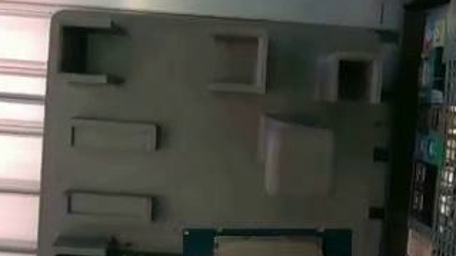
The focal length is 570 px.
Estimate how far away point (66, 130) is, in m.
0.368
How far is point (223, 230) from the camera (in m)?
0.154
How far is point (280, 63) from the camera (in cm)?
37.4
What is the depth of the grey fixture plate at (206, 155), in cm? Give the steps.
Real span ≈ 22.5 cm
Opposite edges: (42, 167), (383, 185)
Apparent span = √((383 - 42)² + (185 - 167)²) = 341 px
Depth = focal length × real span / apparent span = 570 × 22.5 / 341 = 37.6 cm
